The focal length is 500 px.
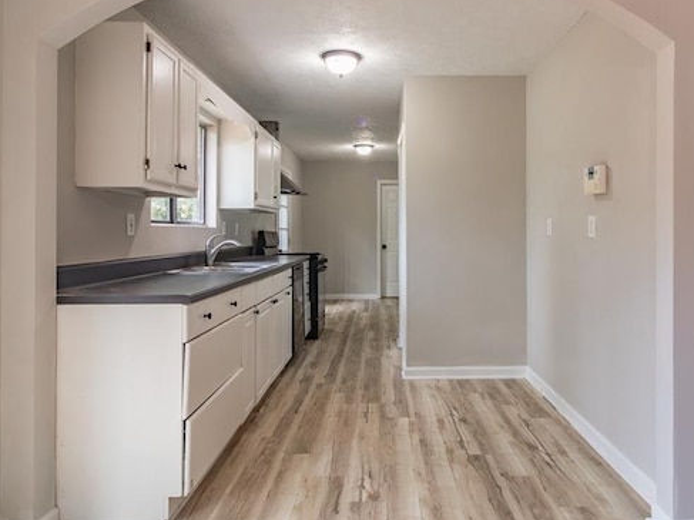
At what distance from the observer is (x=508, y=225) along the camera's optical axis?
3.85 metres

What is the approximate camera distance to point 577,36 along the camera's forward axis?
2805mm

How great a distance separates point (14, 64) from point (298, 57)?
206 cm

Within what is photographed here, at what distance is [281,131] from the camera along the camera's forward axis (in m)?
6.15

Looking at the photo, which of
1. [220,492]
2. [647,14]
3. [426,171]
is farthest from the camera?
[426,171]

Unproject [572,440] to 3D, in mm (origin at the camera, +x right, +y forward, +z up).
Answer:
(1203, 2675, -966)

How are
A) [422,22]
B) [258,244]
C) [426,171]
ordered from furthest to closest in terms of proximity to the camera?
1. [258,244]
2. [426,171]
3. [422,22]

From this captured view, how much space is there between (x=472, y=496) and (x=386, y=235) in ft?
23.4

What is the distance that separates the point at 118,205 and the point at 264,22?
52.6 inches

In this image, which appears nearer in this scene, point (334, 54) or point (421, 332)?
point (334, 54)

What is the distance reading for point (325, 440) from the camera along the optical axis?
2688mm

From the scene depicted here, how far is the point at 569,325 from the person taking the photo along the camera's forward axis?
2.99m

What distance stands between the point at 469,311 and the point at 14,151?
3095mm

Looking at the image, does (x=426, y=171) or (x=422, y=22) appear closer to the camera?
(x=422, y=22)

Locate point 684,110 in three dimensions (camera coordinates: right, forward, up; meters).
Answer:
(1.18, 1.75, 0.53)

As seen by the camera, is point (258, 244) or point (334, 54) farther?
point (258, 244)

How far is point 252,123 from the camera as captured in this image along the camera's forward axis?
13.6ft

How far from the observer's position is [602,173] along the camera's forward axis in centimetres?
242

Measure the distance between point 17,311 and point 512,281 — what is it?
3208mm

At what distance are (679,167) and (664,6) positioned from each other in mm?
567

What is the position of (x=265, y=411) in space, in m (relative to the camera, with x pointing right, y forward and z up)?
(-0.51, 3.18, -0.95)

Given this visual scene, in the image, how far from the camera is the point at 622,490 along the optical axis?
2.13 meters

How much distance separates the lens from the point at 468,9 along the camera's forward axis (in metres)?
2.71
